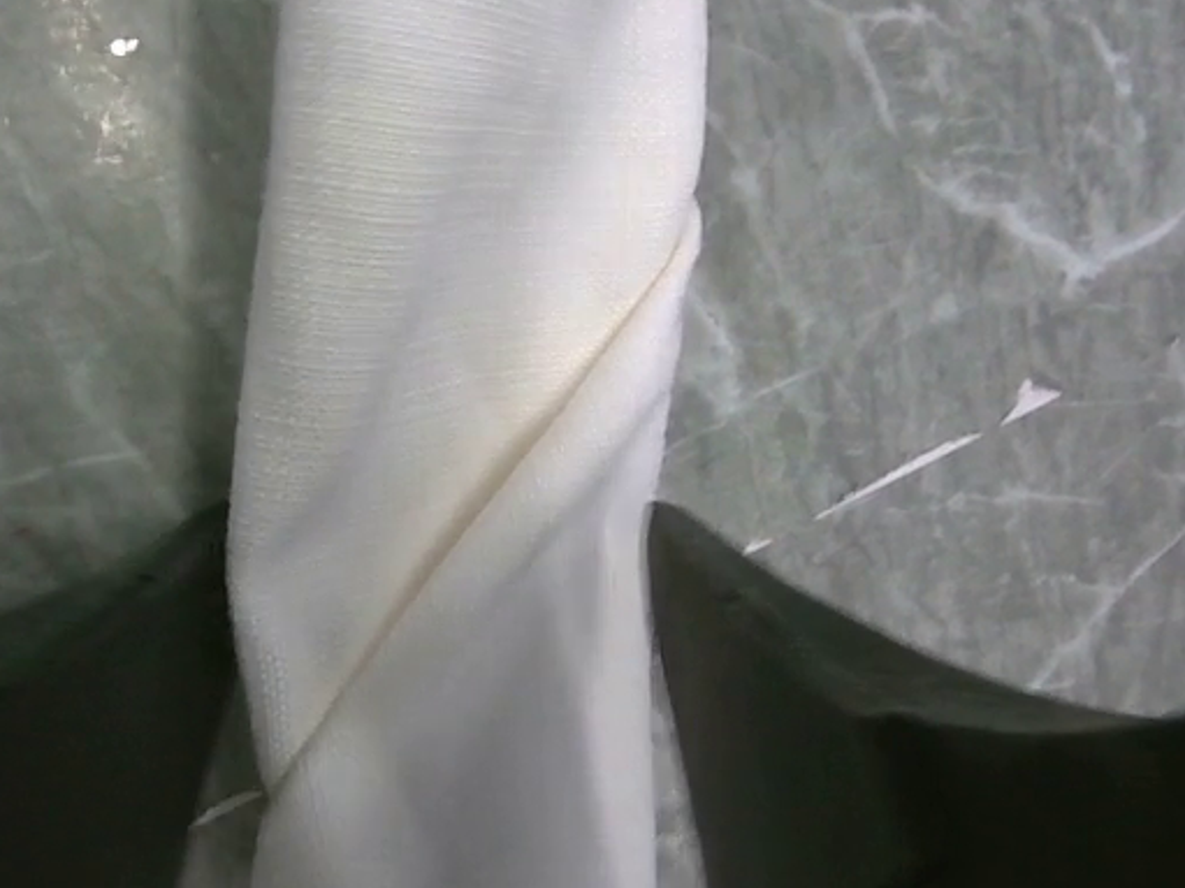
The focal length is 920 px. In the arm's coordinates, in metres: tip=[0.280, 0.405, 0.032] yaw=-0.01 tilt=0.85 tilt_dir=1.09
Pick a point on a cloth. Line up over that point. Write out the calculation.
Cloth: pixel (481, 226)
Where the gripper would land: (441, 525)
Offset right in the picture ~ 0.000 m
Offset up in the picture ~ 0.048 m
Picture right, in the arm's axes = (cos(yaw), sin(yaw)) = (cos(-0.01), sin(-0.01)) = (1.000, -0.010)
Picture up, in the arm's axes = (-sin(yaw), cos(yaw)) = (0.010, 1.000)
Move = offset right * picture right + offset up * picture up = 0.000 * (1.000, -0.010) + 0.048 * (0.010, 1.000) = (0.000, 0.048) m
Goal = tip + move = (0.280, 0.405) + (0.000, 0.048) = (0.280, 0.453) m
Length of the move = sqrt(0.000**2 + 0.048**2) = 0.048 m
Lined up before moving (within 0.02 m)? 0.048 >= 0.02, so no
